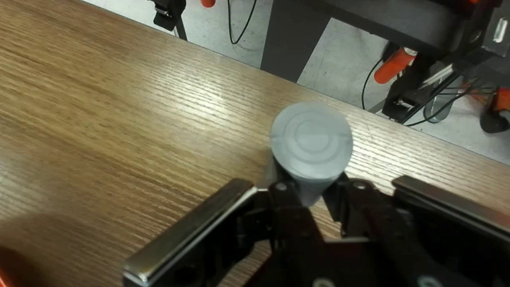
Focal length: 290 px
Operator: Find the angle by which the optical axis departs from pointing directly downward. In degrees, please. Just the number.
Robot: 8
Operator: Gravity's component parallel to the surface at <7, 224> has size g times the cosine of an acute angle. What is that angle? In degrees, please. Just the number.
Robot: 90
